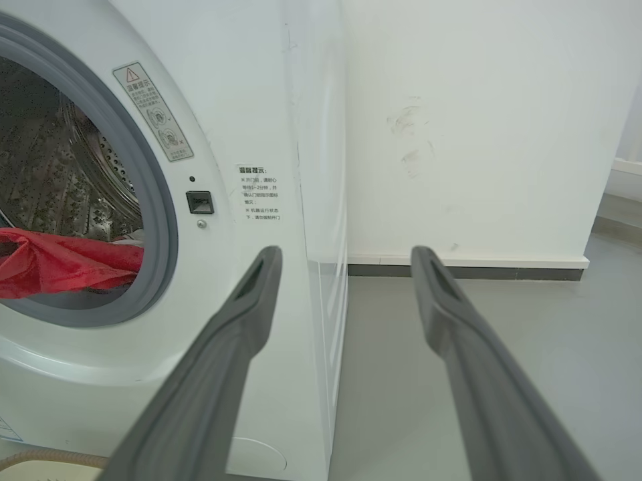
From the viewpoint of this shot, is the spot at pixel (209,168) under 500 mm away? Yes.
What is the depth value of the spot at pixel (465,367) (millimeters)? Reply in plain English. The z-distance from the camera to the spot at pixel (465,367) is 74 mm.
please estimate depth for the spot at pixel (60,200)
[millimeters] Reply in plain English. The distance between the camera and the spot at pixel (60,200) comes out to 671 mm.
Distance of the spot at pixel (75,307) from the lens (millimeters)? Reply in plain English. Along the camera's viewing axis, the spot at pixel (75,307) is 425 mm out.
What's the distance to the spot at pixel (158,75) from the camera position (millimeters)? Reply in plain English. The estimated depth of the spot at pixel (158,75) from the camera is 266 mm.
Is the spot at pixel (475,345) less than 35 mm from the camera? No.
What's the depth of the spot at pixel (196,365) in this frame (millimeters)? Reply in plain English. The camera is separated from the spot at pixel (196,365) by 72 mm.
